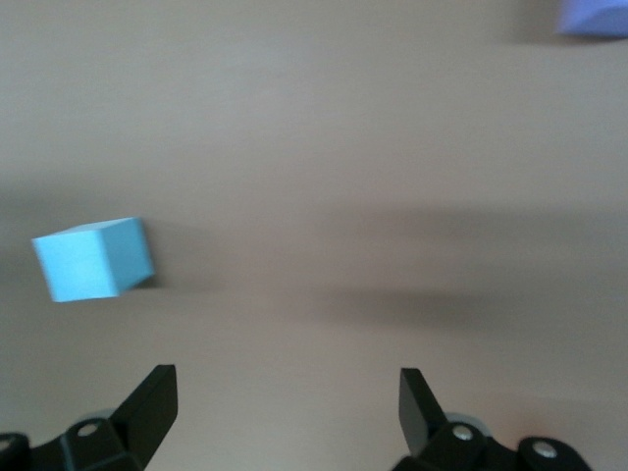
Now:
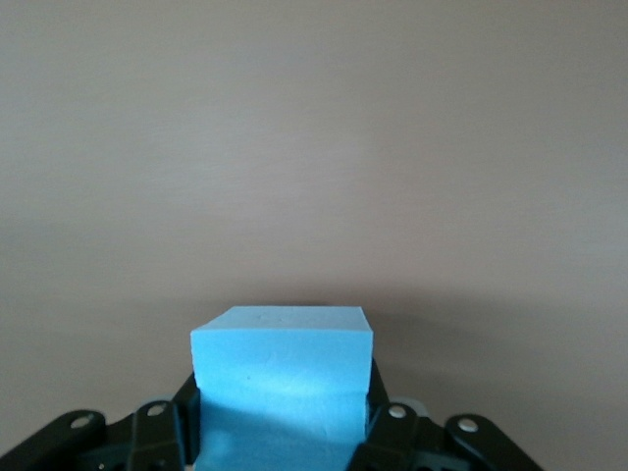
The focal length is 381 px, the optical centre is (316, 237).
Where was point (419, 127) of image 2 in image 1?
[209, 57]
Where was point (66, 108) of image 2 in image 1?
[17, 82]
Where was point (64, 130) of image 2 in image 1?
[20, 95]
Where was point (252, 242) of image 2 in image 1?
[135, 143]
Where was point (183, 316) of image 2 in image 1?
[111, 191]
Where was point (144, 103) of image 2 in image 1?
[57, 72]
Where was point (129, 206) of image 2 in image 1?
[67, 134]
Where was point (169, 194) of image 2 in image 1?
[85, 124]
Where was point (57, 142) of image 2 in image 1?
[19, 103]
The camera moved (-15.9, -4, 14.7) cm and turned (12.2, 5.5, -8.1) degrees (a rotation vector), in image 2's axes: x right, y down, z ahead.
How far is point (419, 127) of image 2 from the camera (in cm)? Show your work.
In image 1: (209, 57)
Lens distortion: small
Corrected for the turn = (209, 57) rotated by (-12.2, -5.5, 8.1) degrees = (198, 130)
Shift in x = 198 - 419 = -221 px
Pixels from centre = 198 - 316 = -118 px
Depth = (focal length * move right - pixels from centre * move ahead) / shift = (381 * (-15.9) - (-118) * 14.7) / (-221) = (-6057.9 - (-1734.6)) / (-221) = -4323.3 / (-221) = 19.6 cm
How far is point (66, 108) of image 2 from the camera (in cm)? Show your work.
In image 1: (17, 82)
Lens distortion: small
Corrected for the turn = (17, 82) rotated by (-12.2, -5.5, 8.1) degrees = (-1, 120)
Shift in x = -1 - 66 = -67 px
Pixels from centre = -1 - 316 = -317 px
Depth = (focal length * move right - pixels from centre * move ahead) / shift = (381 * (-15.9) - (-317) * 14.7) / (-67) = (-6057.9 - (-4659.9)) / (-67) = -1398 / (-67) = 20.9 cm
